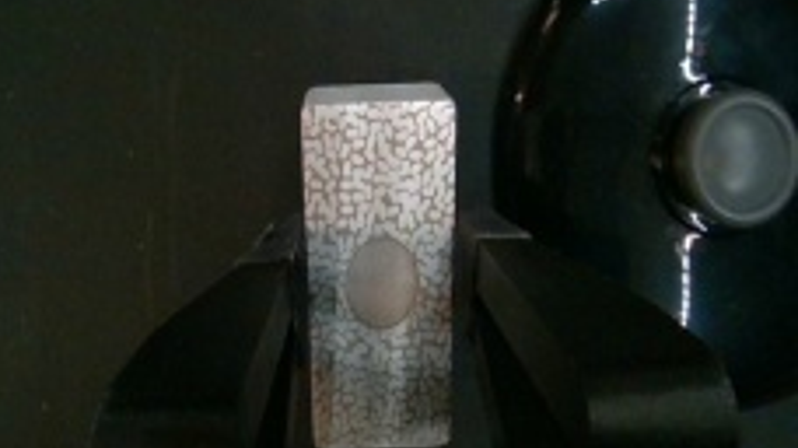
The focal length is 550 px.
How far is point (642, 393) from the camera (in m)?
0.07
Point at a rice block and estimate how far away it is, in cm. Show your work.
Position in the image: (379, 267)
Edges: (309, 267), (449, 267)
Span in the image = 449 − 309 = 140 px
Physical span ≈ 3.1 cm
Depth = focal length × physical span / span in the image = 550 × 3.1 / 140 = 12.2 cm
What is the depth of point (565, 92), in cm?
16.9
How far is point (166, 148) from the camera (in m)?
0.19
